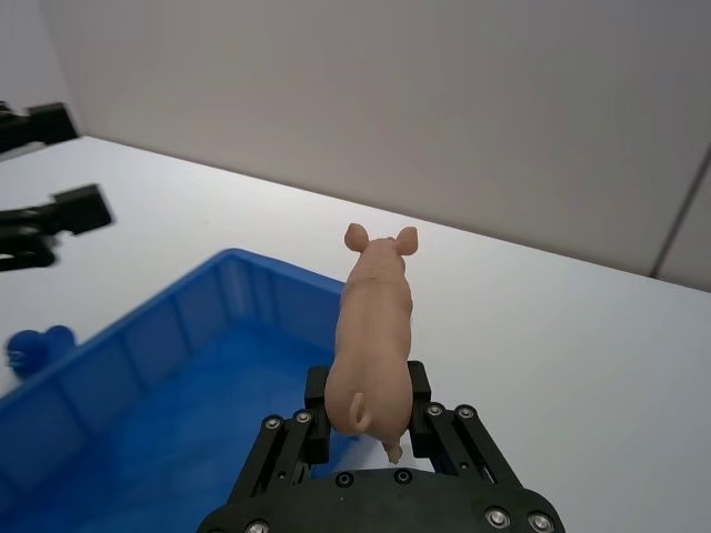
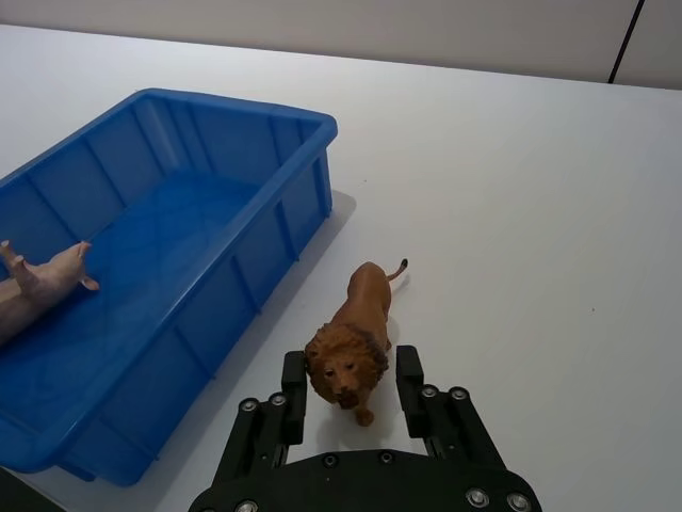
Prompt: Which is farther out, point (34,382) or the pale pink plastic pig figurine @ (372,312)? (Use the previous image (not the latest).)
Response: point (34,382)

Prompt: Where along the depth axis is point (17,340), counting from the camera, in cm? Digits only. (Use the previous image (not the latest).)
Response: 32.7

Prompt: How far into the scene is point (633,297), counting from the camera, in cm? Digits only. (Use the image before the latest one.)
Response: 42.9

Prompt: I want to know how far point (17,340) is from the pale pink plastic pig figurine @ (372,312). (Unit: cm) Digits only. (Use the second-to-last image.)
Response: 31.1

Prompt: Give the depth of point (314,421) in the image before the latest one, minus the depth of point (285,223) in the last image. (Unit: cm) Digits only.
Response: -11.1

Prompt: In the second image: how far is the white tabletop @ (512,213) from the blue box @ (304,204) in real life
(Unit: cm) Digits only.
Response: 15.0

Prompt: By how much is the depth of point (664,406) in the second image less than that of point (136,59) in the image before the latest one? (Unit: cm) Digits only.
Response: 45.8

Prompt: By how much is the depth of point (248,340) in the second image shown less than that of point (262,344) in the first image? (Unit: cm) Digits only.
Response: 13.0

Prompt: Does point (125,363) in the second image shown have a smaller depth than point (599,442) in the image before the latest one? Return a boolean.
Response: True

